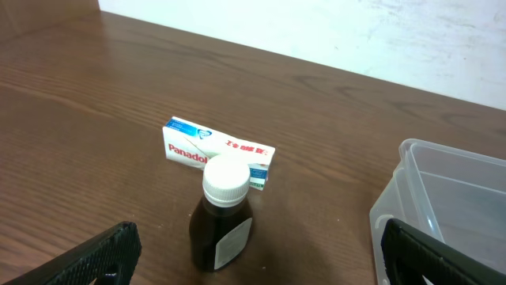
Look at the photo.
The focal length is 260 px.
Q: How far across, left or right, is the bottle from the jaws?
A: left: 0.021 m
